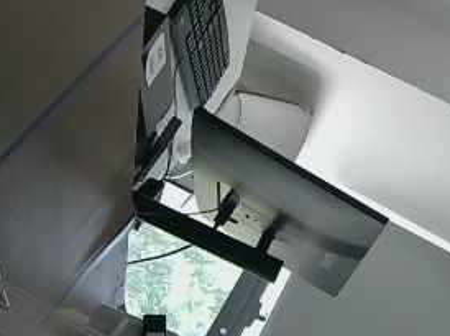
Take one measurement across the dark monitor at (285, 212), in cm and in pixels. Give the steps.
Actual span: about 31.2 cm
Edges: (191, 156), (361, 258)
Apparent span = sqrt((361 - 191)^2 + (258 - 156)^2) = 198 px
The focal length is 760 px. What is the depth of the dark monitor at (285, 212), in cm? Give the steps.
Depth = focal length * actual span / apparent span = 760 * 31.2 / 198 = 119.8 cm
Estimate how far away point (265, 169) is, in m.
1.10
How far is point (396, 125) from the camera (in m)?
2.57
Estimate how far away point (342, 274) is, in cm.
131.0
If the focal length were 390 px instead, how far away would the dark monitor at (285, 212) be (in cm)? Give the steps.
Depth = focal length * actual span / apparent span = 390 * 31.2 / 198 = 61.5 cm
